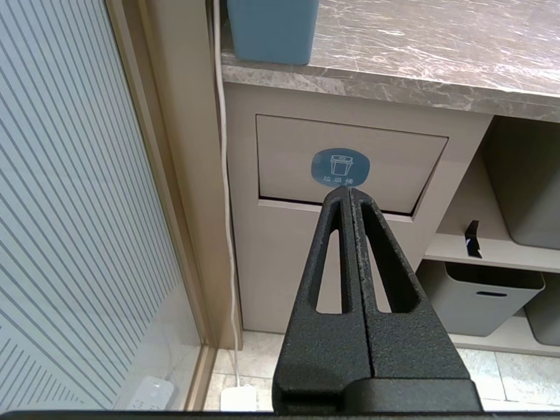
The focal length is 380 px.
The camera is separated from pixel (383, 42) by 560 mm.
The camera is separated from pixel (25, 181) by 336 mm.
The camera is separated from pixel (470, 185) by 994 mm.
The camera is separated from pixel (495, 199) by 961 mm.
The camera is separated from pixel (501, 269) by 1074 mm.
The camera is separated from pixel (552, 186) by 726 mm.
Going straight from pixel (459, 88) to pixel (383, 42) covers 141 mm.
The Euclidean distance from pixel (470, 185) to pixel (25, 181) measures 984 mm.
